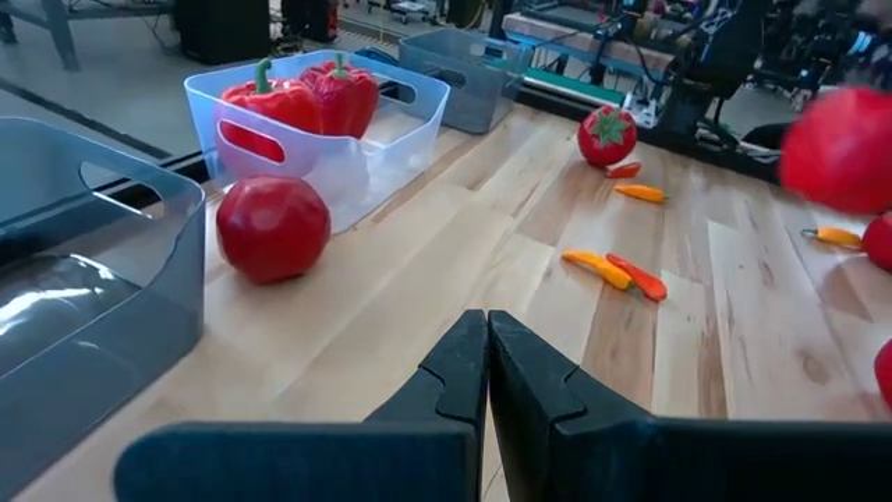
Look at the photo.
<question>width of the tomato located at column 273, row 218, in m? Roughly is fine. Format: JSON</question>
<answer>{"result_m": 0.06}</answer>
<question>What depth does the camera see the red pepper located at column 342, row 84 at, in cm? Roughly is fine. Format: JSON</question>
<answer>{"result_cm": 39}</answer>
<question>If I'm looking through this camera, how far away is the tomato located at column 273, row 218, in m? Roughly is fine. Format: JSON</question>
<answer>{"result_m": 0.25}</answer>
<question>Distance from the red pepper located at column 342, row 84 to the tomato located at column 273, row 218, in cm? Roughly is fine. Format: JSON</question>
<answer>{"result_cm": 19}</answer>
